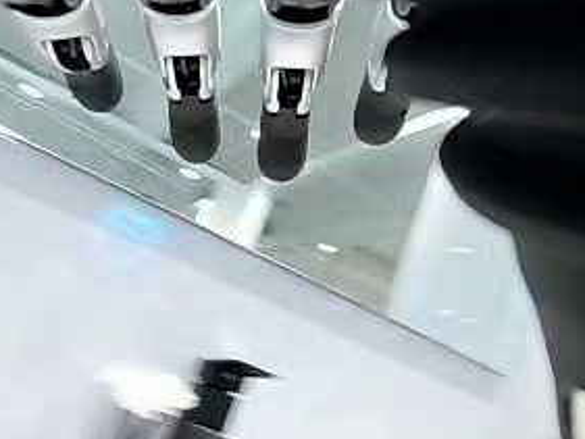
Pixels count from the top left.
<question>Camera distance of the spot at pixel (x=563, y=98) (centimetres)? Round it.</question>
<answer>About 7 centimetres</answer>
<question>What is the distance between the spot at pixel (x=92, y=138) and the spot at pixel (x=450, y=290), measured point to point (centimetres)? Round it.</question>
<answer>About 45 centimetres</answer>
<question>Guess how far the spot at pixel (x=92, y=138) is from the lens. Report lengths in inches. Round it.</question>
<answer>About 25 inches</answer>
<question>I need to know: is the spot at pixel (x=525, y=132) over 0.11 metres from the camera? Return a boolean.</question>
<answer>False</answer>
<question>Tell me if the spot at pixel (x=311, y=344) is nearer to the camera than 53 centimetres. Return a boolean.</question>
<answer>False</answer>
